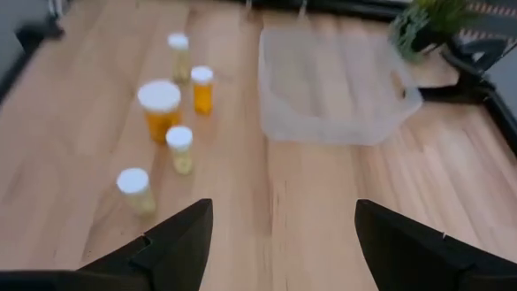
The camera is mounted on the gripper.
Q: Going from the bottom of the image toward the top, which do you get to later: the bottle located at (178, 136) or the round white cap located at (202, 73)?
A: the round white cap
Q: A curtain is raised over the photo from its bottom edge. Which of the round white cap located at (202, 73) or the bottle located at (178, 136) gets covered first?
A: the bottle
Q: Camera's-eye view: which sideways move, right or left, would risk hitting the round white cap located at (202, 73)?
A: left
